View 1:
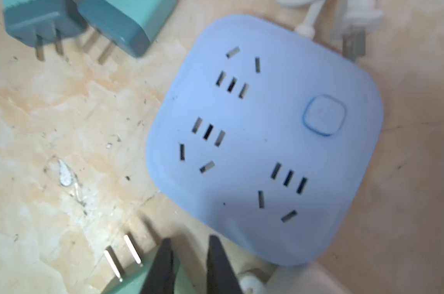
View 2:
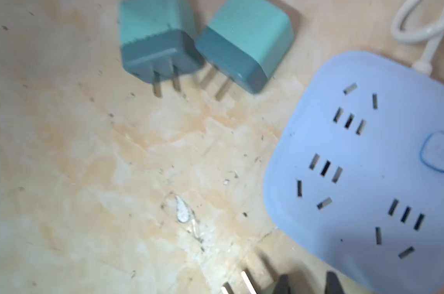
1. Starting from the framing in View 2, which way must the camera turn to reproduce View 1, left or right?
right
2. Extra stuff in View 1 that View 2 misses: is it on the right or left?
right
